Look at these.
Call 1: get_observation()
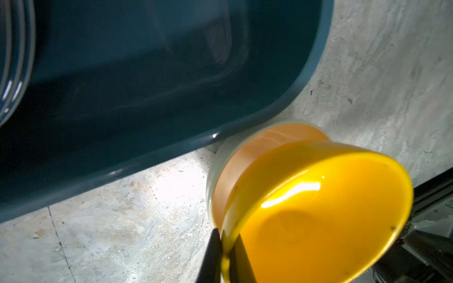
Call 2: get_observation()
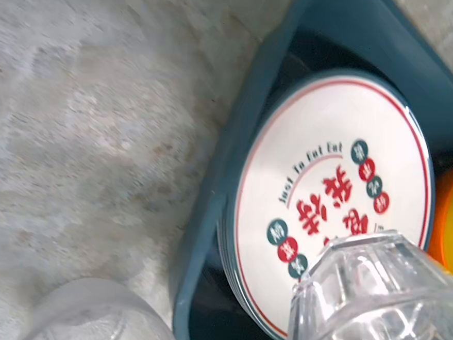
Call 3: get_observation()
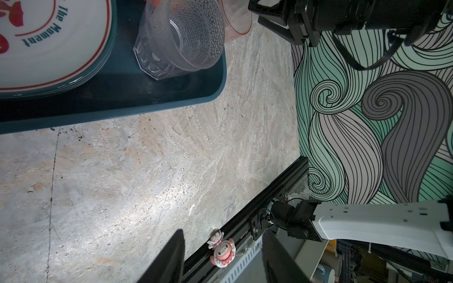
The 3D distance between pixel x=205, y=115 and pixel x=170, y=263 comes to 27.4 centimeters.
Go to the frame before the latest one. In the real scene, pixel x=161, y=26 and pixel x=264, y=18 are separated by 7.6 centimeters, point to point.
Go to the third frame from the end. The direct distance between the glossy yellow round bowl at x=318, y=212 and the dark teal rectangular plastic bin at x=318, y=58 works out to 11.1 centimeters.
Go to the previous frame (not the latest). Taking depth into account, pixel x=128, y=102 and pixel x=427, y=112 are 24.1 centimeters apart.
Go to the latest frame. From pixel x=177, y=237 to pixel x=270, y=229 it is 49.5 centimeters.
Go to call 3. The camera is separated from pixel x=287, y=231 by 40.1 centimeters.
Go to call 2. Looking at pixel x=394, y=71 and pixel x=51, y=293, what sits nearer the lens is pixel x=51, y=293.
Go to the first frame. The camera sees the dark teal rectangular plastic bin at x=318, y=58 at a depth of 8.5 centimeters.
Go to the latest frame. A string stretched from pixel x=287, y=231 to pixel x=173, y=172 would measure 32.1 centimeters.
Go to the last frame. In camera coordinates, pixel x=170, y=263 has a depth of 6.8 centimeters.
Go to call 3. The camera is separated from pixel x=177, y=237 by 8.4 centimeters.
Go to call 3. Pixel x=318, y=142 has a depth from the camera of 64.4 centimeters.
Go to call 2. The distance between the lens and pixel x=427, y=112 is 29.2 centimeters.
